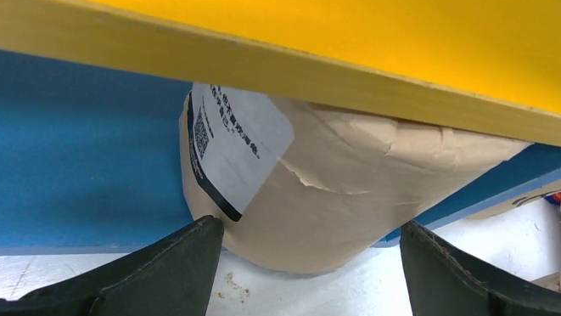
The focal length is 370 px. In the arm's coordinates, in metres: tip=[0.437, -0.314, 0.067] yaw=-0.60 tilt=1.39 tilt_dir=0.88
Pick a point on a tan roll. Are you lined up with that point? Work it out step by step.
Tan roll: at (338, 188)
Going straight down, the gripper lands at: (308, 225)
Gap right in the image ≈ -0.015 m (as if seen from straight overhead; perspective puts the point's pixel right of the landing spot)
Gap up in the image ≈ -0.009 m (as if seen from straight overhead; perspective puts the point's pixel above the landing spot)
Image right, in the arm's axes = (cos(yaw), sin(yaw)) = (cos(-0.60), sin(-0.60)) = (0.825, -0.565)
Image up, in the arm's axes = (-sin(yaw), cos(yaw)) = (0.565, 0.825)
Move = gap right × image right + gap up × image up = -0.015 × (0.825, -0.565) + (-0.009) × (0.565, 0.825) = (-0.017, 0.001) m
Target = tip + move = (0.437, -0.314) + (-0.017, 0.001) = (0.420, -0.313) m
Distance to move = √((-0.017)² + 0.001²) = 0.017 m
Lined up (within 0.02 m)? 0.017 < 0.02, so yes
